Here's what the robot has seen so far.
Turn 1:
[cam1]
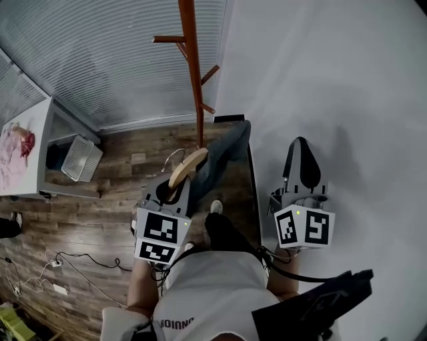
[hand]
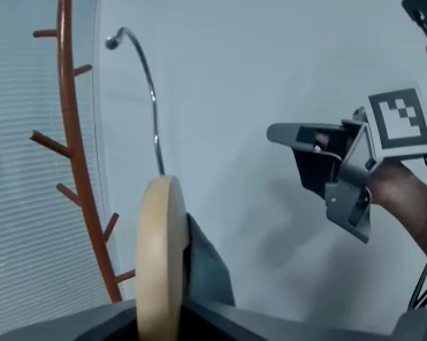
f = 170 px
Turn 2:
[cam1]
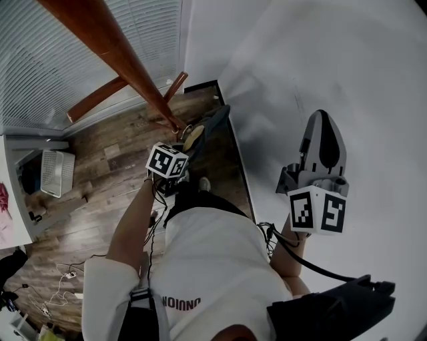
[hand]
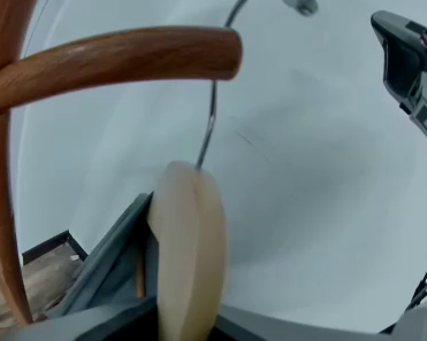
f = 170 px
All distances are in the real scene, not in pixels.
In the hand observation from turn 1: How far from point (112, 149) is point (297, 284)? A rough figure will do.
709 millimetres

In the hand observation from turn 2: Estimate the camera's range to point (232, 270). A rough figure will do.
378 millimetres

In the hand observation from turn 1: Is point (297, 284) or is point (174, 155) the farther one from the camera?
point (174, 155)

